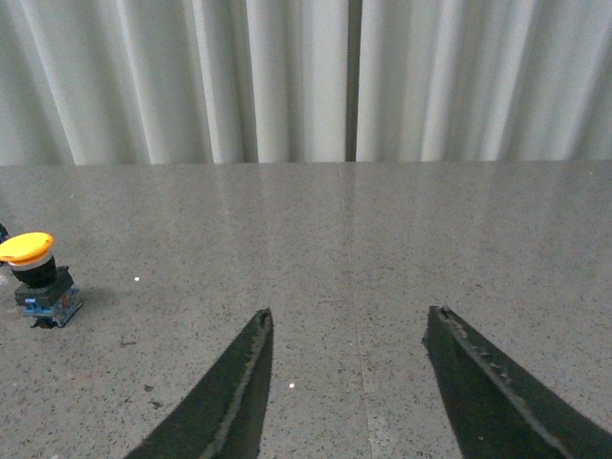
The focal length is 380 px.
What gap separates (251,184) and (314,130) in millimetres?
174

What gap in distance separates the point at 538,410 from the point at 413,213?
45.6 cm

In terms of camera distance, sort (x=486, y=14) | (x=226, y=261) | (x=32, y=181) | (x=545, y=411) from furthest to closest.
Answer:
(x=32, y=181), (x=486, y=14), (x=226, y=261), (x=545, y=411)

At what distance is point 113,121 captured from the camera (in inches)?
27.60

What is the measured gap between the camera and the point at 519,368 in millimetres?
74

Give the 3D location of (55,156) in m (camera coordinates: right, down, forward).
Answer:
(-0.495, -0.154, 0.746)

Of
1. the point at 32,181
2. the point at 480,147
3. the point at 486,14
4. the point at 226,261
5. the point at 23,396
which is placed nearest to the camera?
the point at 23,396

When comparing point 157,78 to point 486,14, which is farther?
point 157,78

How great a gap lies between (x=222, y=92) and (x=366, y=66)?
0.801 feet

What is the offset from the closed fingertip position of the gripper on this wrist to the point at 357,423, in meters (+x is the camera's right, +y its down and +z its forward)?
(0.025, 0.102, 0.148)

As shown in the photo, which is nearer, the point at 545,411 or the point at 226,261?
the point at 545,411

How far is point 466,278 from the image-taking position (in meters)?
0.381

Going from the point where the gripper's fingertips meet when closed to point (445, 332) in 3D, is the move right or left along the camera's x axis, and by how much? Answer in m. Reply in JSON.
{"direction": "right", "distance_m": 0.023}

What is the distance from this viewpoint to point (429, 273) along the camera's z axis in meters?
0.387

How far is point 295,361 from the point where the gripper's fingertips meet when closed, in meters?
0.207

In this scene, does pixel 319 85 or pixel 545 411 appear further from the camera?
pixel 319 85

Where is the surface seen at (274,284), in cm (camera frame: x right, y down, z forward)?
(-3.1, 5.0, 37.6)

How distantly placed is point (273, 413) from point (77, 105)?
65.0cm

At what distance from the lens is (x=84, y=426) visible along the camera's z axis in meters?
0.250

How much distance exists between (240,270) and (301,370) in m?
0.145

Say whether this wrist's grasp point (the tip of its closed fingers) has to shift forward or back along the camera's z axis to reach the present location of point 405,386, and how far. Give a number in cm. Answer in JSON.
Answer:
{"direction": "forward", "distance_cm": 17.1}

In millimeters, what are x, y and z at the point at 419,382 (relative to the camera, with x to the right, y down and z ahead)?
(82, 108, 275)

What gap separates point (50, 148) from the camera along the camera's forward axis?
0.736 meters

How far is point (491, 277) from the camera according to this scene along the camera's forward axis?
1.252ft

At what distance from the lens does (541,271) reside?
0.391m

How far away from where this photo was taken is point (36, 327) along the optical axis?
0.328 meters

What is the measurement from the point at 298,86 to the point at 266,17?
119 mm
